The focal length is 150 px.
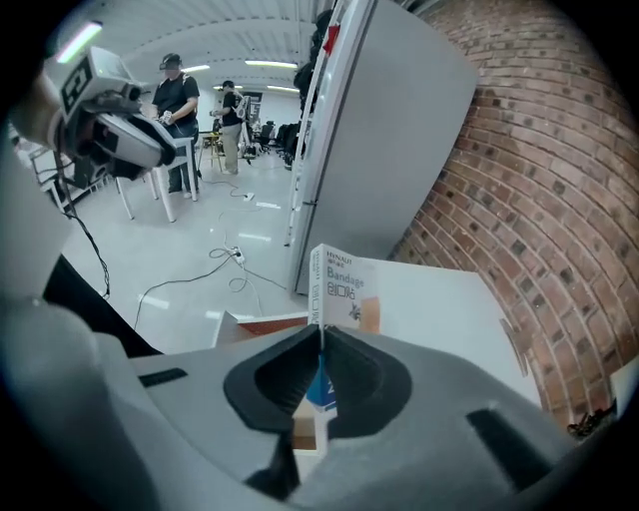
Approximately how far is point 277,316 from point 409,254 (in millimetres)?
744

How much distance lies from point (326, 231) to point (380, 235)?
28.4 cm

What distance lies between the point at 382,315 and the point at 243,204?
2050 millimetres

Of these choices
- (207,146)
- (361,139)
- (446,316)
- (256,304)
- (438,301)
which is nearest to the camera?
(446,316)

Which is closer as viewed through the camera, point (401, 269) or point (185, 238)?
point (401, 269)

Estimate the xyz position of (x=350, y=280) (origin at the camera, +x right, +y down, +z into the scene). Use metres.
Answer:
(0.028, 0.028, 0.140)

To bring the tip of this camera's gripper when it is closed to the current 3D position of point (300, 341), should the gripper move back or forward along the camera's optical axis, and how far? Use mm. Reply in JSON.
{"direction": "back", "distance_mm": 22}

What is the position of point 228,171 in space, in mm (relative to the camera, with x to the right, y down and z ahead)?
(-1872, -1616, 2504)

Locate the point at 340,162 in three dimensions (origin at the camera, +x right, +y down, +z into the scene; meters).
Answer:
(0.067, -0.314, 0.477)

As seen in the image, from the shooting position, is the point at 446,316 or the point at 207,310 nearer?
the point at 446,316

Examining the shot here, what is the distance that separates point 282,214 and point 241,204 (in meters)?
0.58

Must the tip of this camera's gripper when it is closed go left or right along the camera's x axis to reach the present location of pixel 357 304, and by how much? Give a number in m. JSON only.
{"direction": "right", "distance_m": 0.041}

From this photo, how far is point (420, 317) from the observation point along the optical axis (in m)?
0.23

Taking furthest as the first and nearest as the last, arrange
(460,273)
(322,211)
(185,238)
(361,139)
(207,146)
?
(207,146) → (185,238) → (322,211) → (361,139) → (460,273)

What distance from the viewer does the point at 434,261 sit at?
23.68 inches

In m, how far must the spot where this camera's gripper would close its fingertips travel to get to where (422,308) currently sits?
0.25

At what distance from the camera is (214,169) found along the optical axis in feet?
8.43

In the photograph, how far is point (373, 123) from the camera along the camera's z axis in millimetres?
389

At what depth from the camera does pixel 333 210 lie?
0.61 m

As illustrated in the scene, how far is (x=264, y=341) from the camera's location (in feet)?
0.25

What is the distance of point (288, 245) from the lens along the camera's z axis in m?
1.40

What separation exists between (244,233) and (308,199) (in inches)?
42.87

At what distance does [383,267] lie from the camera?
298 mm

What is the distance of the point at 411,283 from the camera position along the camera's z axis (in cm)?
28.5

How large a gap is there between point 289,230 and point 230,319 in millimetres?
1032

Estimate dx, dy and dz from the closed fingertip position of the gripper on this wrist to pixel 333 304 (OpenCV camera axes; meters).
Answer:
(0.017, -0.008, 0.016)

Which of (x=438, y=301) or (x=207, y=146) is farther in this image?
(x=207, y=146)
